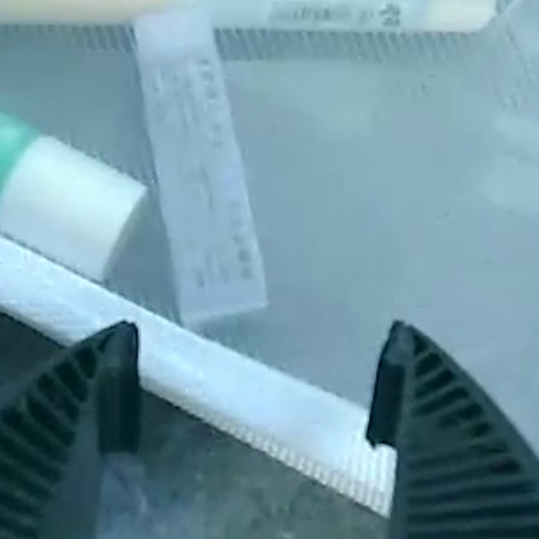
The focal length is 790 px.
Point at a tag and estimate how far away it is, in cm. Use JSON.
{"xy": [202, 181], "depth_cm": 16.4}
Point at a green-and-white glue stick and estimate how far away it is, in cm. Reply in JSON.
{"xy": [52, 198], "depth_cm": 14.2}
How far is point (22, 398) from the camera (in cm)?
10.7
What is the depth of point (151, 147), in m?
0.165
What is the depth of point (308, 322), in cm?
15.7
